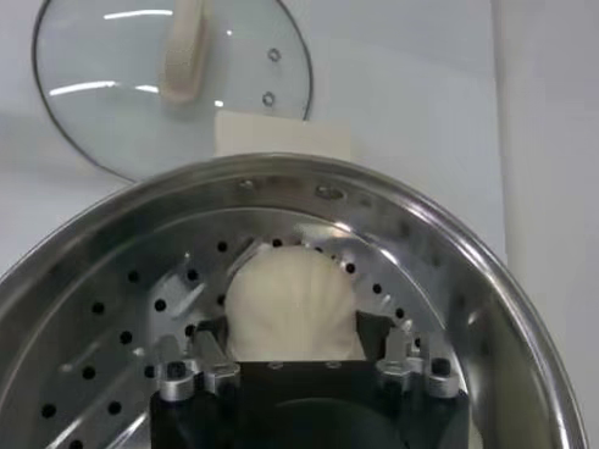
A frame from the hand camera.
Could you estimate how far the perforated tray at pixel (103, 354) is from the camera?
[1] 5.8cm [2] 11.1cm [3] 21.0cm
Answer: [3] 21.0cm
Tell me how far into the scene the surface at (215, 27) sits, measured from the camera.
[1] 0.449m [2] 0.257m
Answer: [1] 0.449m
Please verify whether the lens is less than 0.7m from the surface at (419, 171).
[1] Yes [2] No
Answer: [1] Yes
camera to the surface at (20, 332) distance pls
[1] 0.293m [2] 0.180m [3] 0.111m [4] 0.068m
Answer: [2] 0.180m
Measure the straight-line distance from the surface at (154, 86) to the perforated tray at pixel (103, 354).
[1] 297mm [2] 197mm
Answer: [1] 297mm
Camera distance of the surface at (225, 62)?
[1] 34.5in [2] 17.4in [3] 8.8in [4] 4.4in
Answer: [2] 17.4in
